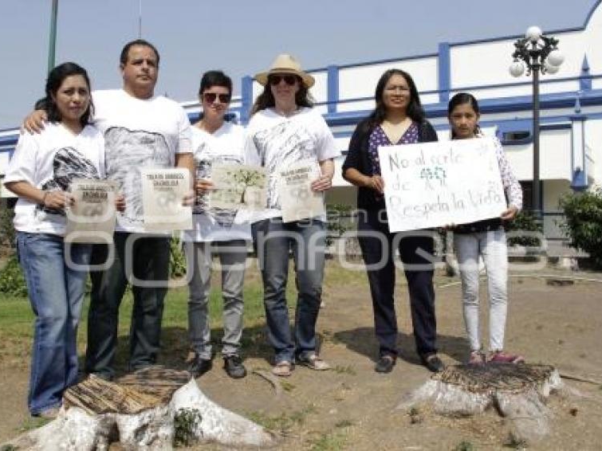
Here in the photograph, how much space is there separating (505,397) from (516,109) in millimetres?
19524

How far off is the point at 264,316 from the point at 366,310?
1.36m

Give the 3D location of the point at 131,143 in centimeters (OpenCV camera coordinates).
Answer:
(-106, -51, 411)

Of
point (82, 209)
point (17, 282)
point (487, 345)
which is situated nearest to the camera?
point (82, 209)

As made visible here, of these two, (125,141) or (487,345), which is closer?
(125,141)

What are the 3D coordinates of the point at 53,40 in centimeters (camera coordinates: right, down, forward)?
(-463, -346, 1221)

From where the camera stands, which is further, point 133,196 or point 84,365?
point 84,365

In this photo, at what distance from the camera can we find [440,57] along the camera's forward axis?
82.3 ft

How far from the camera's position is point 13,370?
16.7 ft

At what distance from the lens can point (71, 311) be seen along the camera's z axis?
12.7 ft

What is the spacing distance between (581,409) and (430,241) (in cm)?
156

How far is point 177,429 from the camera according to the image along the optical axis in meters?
3.35

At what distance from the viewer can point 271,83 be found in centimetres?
470

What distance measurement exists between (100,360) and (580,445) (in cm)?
288

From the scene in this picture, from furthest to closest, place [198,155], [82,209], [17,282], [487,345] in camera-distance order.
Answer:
[17,282]
[487,345]
[198,155]
[82,209]

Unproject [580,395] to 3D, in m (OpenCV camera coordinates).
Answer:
(1.67, 1.02, 3.98)

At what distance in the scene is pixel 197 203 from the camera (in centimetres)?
452

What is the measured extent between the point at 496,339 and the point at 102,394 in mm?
2743

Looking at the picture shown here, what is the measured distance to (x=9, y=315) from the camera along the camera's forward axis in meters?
8.21

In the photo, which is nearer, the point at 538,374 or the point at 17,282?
the point at 538,374

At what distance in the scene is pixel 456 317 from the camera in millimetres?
7360

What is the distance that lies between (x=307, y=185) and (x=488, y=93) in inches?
775

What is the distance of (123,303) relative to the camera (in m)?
8.99
